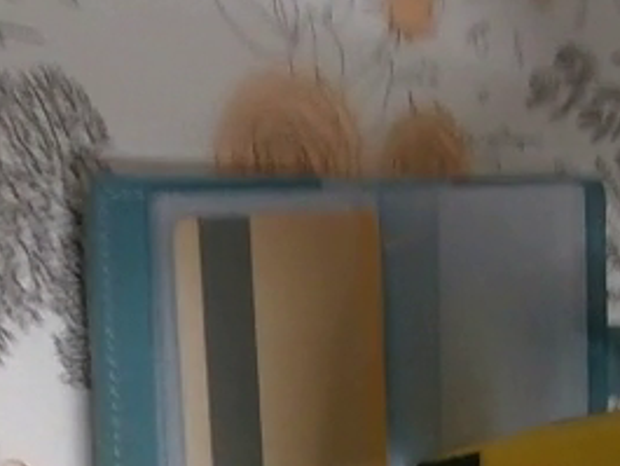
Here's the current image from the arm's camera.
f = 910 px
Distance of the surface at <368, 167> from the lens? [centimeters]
The camera is 22.2 cm from the surface at <368, 167>.
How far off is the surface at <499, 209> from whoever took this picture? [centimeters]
That's 23.7 cm.
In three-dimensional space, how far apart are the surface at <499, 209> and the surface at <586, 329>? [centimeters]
They're about 4.7 cm apart.
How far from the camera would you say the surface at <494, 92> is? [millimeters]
The camera is 250 mm from the surface at <494, 92>.
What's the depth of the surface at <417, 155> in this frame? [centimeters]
I'd say 23.2 cm.
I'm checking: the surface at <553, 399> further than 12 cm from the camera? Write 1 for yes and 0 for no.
1
